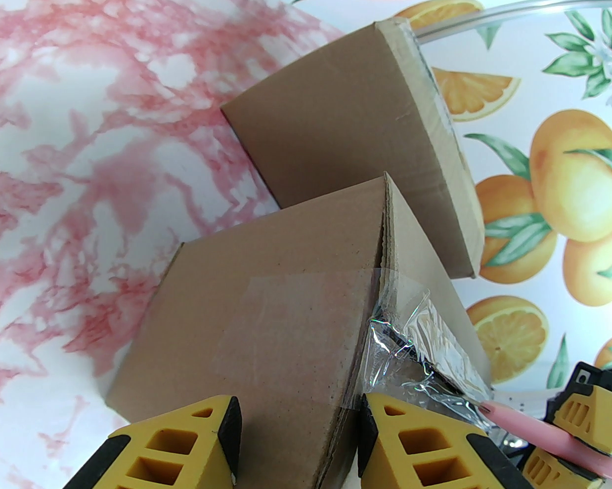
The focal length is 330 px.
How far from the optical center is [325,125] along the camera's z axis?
0.248 m

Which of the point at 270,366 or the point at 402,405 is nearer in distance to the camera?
the point at 402,405

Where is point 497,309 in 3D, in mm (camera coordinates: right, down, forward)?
(498, 169, 747)

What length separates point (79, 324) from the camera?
0.161 m

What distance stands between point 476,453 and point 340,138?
0.233 m

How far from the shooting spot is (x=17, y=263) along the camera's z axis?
133mm

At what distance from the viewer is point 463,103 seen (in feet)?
2.201

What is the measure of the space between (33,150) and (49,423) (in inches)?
6.62

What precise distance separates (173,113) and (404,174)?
19.0cm

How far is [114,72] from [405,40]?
22.4cm

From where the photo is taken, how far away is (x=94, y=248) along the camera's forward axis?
0.178m

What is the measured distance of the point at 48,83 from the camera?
151 millimetres

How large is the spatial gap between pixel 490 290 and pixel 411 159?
673mm

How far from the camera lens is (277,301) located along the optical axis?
0.125 meters

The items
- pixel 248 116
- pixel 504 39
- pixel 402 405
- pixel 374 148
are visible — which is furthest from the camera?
pixel 504 39

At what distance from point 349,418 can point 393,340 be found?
29 millimetres

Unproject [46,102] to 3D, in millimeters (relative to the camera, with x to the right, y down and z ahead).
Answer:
(-172, -95, 151)

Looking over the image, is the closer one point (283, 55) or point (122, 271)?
point (122, 271)

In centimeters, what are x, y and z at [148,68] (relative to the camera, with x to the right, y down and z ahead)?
(-12.8, -14.5, 22.1)

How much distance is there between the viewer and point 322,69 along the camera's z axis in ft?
0.720

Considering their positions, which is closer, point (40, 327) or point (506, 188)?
point (40, 327)

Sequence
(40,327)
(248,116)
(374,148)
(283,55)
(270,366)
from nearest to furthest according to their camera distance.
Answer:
(270,366)
(40,327)
(374,148)
(248,116)
(283,55)

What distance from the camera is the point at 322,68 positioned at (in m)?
0.219
